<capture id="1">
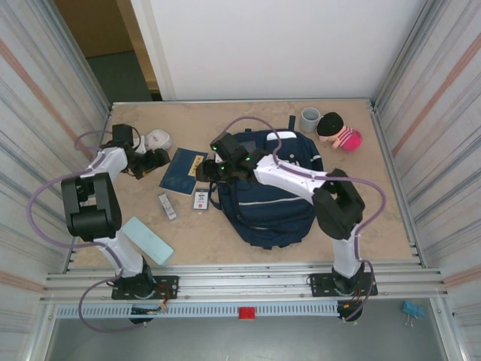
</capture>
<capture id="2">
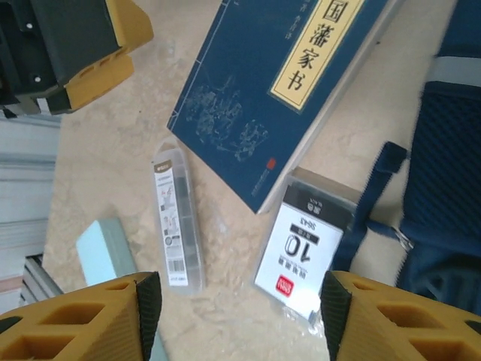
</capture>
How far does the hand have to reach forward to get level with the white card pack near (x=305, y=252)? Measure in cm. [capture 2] 8.5
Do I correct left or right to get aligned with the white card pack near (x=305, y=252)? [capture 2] right
